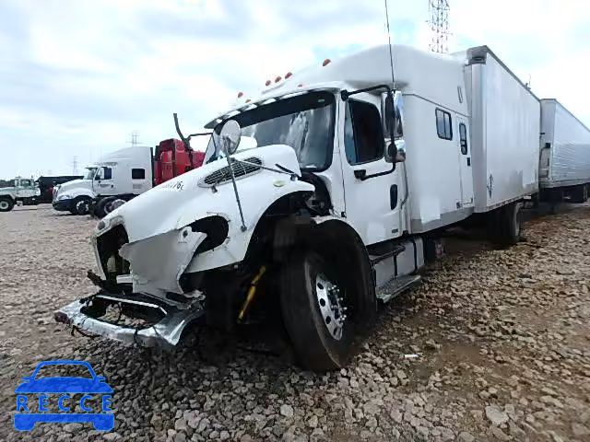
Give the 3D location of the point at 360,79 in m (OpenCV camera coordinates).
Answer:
(0.77, -1.65, 5.02)

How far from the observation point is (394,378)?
3473 mm

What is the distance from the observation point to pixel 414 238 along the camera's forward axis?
580 centimetres

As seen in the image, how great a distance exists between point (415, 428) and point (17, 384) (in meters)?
3.18

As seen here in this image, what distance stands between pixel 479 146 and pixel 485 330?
3.50 metres

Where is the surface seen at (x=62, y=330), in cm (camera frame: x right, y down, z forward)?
(-258, 121, 478)

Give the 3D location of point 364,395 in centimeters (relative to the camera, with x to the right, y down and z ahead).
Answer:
(52, 130, 321)

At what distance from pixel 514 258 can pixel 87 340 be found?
22.3ft

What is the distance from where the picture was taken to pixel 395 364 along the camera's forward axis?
371 cm

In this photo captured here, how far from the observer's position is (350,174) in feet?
14.0

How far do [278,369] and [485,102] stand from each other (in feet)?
18.1

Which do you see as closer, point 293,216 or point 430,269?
point 293,216

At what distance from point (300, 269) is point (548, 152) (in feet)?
37.0

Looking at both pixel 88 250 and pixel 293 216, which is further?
pixel 88 250

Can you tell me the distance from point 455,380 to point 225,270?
201 centimetres

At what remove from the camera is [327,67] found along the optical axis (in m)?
5.16

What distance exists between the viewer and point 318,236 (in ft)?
12.2

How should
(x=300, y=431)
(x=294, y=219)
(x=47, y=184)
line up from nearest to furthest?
1. (x=300, y=431)
2. (x=294, y=219)
3. (x=47, y=184)

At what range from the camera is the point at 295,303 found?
3283 mm

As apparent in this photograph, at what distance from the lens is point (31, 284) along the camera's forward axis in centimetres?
711

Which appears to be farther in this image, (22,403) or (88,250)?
(88,250)

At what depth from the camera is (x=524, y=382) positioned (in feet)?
11.0

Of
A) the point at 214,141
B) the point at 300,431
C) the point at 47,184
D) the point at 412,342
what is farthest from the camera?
the point at 47,184
